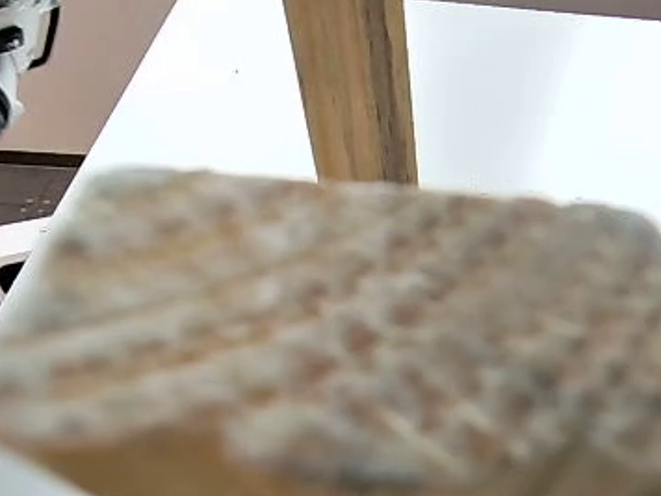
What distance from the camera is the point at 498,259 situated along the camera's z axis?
0.056 metres

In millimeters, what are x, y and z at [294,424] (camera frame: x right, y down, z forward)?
(-3, 16, 50)

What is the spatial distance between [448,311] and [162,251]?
2.8 cm

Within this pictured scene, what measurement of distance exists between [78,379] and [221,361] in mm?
13

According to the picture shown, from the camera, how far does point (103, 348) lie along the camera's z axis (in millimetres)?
55

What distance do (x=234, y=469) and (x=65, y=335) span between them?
0.065 ft

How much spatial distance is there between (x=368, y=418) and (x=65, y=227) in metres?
0.034

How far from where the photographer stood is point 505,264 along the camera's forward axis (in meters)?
0.056

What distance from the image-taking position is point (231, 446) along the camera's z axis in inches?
1.97

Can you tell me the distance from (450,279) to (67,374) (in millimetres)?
37

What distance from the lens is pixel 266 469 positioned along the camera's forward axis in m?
0.050

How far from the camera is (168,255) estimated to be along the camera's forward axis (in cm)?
5.9

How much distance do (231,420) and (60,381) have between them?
1.6cm

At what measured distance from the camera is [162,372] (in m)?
0.053

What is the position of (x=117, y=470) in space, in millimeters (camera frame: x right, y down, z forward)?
(-20, 21, 55)

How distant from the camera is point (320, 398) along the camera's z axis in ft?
0.167

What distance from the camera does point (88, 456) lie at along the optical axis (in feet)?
0.176

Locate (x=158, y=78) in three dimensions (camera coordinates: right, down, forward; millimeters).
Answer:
(-155, -151, 600)
